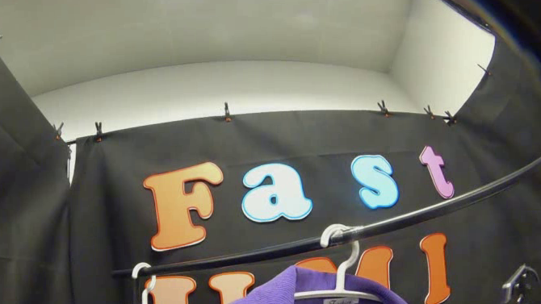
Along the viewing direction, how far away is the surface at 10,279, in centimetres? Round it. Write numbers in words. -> Twenty-nine centimetres.
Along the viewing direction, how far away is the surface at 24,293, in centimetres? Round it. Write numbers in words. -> Thirty-one centimetres.
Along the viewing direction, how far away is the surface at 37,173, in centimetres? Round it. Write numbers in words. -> Fifty-six centimetres.
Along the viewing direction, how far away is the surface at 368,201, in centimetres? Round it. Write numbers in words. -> Eighty-seven centimetres.
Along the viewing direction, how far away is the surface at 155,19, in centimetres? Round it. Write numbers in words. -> One hundred sixty-eight centimetres.
